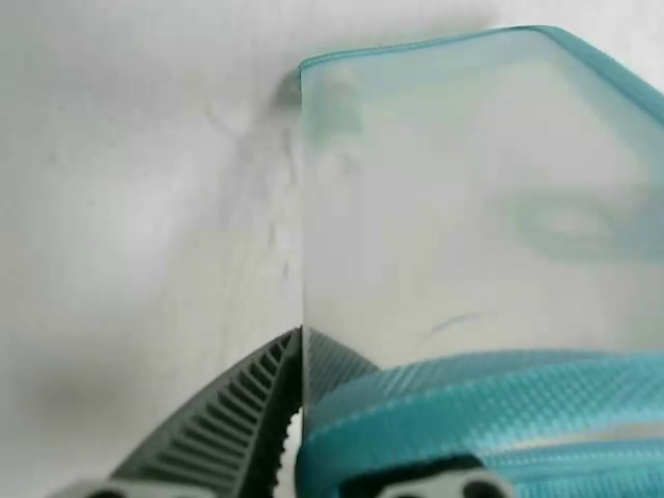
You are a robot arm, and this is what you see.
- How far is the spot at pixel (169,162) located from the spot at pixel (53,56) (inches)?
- roughly 3.0 in
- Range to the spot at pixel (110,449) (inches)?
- roughly 11.0 in
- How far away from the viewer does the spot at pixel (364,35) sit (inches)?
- roughly 9.1 in
